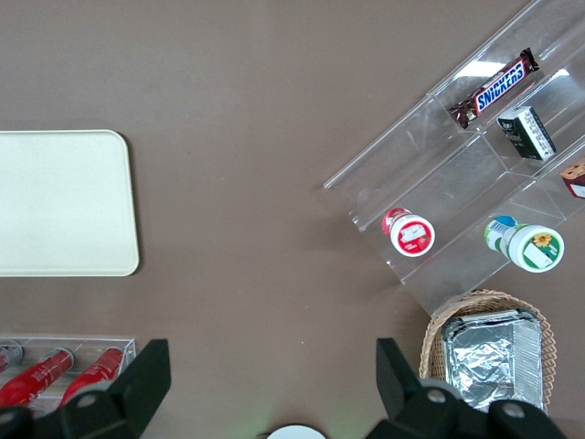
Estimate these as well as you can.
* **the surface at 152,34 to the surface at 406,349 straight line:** 27.5 inches
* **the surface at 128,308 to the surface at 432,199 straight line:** 22.3 inches
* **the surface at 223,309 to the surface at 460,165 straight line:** 18.6 inches
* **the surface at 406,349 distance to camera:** 27.4 inches
